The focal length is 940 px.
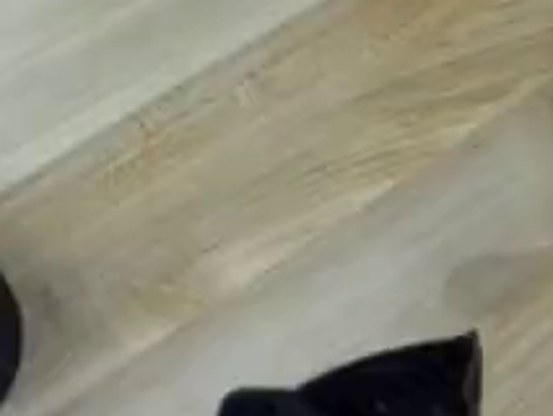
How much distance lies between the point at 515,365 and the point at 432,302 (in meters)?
0.041

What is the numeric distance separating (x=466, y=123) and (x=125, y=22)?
0.151 metres

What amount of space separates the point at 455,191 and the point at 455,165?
12 millimetres

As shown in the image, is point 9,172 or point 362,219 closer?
point 362,219

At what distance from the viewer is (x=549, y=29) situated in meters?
0.404

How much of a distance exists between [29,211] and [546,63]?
0.218 m

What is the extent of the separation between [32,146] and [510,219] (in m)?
0.194

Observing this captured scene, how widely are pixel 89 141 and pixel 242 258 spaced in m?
0.082

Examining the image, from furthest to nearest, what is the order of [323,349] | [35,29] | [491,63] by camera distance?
1. [35,29]
2. [491,63]
3. [323,349]

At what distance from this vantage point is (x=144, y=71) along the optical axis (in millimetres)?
421

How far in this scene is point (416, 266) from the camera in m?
0.368

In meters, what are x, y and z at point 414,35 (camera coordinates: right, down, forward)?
(0.059, -0.074, 0.412)

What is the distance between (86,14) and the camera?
0.437 metres

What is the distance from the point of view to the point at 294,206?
386 mm

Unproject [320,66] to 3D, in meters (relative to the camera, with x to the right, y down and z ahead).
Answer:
(0.020, -0.059, 0.411)

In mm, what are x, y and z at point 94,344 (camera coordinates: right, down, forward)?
(-66, 52, 373)

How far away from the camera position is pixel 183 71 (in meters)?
0.419

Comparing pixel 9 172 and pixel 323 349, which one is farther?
pixel 9 172

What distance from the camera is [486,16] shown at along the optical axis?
0.411 meters

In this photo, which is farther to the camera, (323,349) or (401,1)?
(401,1)

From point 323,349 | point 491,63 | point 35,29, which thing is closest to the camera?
point 323,349

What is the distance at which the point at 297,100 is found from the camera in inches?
15.99

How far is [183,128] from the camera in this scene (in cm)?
40.7
